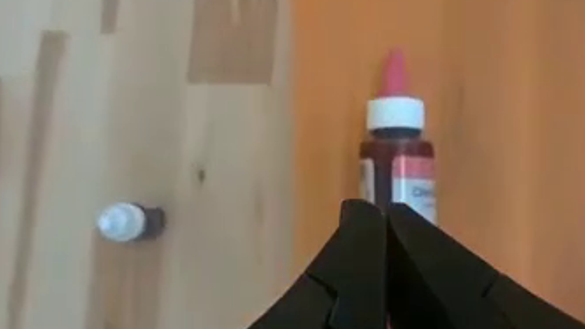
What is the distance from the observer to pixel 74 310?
0.31m

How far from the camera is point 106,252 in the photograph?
0.31 metres

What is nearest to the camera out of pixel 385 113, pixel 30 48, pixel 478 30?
pixel 385 113

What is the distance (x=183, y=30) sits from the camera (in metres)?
0.31

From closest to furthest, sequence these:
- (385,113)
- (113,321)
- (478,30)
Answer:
(385,113)
(478,30)
(113,321)

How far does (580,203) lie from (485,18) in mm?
103

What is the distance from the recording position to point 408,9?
29.1 cm

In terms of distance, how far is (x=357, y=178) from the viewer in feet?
0.94

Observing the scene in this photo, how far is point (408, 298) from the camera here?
83mm

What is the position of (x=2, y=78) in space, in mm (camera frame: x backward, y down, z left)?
(-326, -49, 162)

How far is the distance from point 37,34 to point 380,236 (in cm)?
29.6

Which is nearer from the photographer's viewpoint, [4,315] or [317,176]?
[317,176]

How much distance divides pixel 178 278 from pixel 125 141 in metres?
0.08

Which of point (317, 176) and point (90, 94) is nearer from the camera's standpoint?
point (317, 176)

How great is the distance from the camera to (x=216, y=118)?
0.30 metres

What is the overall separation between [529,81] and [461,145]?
4.7 cm

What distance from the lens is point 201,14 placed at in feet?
1.01

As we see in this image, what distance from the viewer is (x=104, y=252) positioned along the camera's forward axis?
30.8 centimetres

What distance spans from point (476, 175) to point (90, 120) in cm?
20.6

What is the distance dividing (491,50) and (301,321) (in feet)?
0.83

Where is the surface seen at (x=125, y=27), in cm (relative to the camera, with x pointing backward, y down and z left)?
(-31.6, -7.6, 9.2)

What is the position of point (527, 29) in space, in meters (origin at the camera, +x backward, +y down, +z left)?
(-0.279, -0.069, -0.120)

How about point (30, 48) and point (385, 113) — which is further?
point (30, 48)
